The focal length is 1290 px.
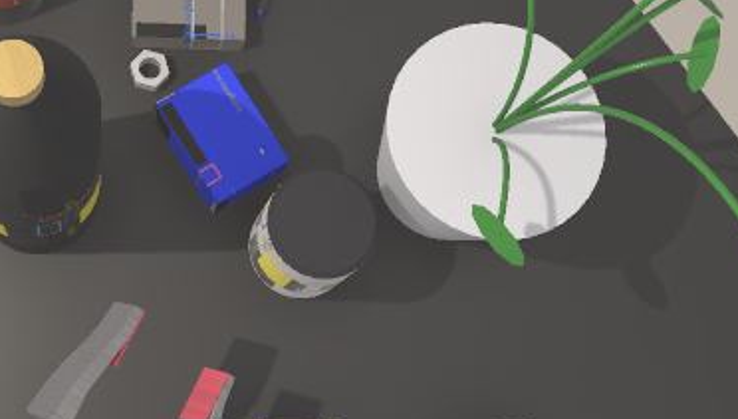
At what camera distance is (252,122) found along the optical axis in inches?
35.87

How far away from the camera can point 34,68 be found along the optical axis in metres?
0.613

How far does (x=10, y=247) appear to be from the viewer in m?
0.892

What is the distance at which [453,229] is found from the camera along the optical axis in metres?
0.841

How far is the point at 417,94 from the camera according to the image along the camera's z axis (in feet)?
2.768

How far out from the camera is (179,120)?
0.900 m

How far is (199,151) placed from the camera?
0.899 m

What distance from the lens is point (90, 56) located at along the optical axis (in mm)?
936
